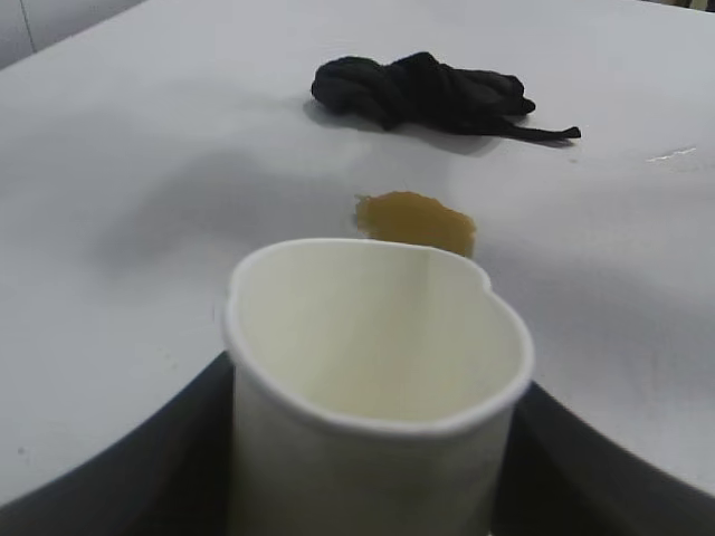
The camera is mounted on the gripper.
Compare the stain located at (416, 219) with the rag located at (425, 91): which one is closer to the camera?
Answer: It's the stain.
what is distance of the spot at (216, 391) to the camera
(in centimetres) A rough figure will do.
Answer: That's 10 centimetres.
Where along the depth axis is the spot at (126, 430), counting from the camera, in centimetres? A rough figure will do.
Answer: The spot at (126, 430) sits about 17 centimetres away.
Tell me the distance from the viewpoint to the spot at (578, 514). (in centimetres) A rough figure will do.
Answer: Depth: 7 centimetres.
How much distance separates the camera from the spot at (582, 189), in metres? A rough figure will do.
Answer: That's 0.28 metres.
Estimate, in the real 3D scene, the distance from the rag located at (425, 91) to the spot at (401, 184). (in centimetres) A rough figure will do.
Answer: Estimated: 5 centimetres.
